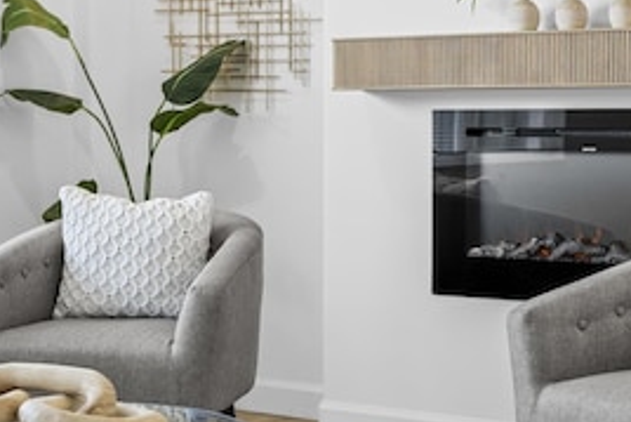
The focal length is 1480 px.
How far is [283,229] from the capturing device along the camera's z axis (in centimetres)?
503

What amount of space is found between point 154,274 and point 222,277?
0.32 m

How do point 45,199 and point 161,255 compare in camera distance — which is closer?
point 161,255

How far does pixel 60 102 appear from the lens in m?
5.06

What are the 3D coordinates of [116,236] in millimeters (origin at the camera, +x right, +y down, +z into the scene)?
(-518, 69, 3920)

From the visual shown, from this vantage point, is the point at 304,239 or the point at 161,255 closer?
the point at 161,255

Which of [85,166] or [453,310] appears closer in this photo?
[453,310]

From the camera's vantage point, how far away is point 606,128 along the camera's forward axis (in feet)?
13.4

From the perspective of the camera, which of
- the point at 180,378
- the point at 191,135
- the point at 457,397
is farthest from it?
the point at 191,135

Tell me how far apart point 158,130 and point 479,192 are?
1.20 meters

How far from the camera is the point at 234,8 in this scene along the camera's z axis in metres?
5.12

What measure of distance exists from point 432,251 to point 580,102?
65 cm

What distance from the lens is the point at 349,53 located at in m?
4.42

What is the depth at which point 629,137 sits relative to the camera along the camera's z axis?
4.04 m

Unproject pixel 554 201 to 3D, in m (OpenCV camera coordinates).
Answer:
(0.68, -0.03, 4.20)

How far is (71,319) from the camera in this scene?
3.93 m

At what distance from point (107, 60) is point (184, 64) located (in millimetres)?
328

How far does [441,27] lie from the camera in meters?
4.38

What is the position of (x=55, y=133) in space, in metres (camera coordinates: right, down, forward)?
(-0.92, -0.27, 5.35)

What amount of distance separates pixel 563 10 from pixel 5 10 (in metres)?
2.02

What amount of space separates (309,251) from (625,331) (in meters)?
2.06

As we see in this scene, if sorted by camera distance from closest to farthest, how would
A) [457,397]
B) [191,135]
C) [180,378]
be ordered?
1. [180,378]
2. [457,397]
3. [191,135]

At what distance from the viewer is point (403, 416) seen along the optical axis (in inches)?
176
